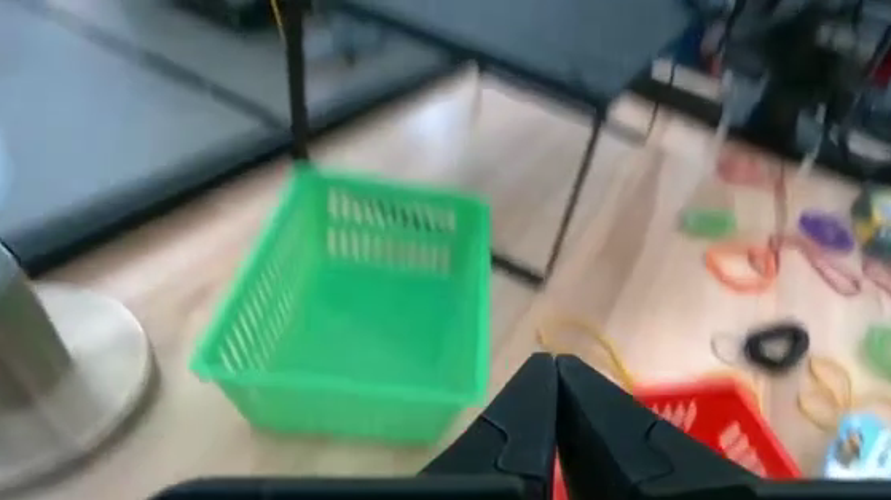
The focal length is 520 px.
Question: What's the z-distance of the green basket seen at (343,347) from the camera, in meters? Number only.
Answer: 0.280

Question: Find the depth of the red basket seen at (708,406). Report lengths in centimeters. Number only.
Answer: 24.6

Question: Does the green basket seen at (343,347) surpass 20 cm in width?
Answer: nope

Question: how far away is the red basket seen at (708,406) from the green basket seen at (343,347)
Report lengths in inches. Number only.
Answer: 7.5

